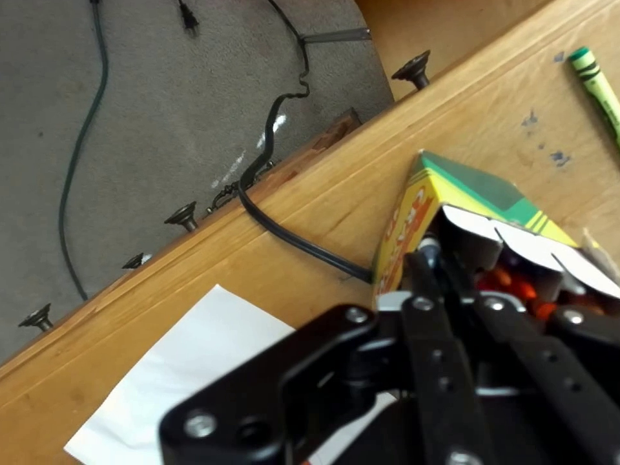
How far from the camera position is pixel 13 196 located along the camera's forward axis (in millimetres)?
1175

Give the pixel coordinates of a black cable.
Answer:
(301, 241)

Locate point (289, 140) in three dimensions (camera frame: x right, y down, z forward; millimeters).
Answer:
(-43, -198, 1023)

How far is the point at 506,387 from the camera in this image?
100 mm

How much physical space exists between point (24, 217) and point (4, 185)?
0.278 ft

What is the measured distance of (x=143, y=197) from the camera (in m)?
1.13

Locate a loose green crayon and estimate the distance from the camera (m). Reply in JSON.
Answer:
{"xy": [615, 123], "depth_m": 0.222}

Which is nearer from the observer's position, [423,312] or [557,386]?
[557,386]

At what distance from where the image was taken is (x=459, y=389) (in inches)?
3.36

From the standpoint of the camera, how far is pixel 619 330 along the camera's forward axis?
0.360 ft

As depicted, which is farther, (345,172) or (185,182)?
(185,182)

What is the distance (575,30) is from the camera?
0.22 metres

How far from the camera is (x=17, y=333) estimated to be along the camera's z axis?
1319 millimetres

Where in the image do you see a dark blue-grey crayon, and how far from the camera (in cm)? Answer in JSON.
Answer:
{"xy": [429, 246], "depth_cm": 16.8}

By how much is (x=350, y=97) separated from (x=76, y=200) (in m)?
0.69

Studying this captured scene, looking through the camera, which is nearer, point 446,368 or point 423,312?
point 446,368

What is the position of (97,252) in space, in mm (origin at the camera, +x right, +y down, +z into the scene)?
(-516, 48, 1197)

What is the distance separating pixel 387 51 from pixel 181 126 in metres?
0.61

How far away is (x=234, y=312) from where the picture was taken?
25.7 cm

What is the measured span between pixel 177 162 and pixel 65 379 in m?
0.80
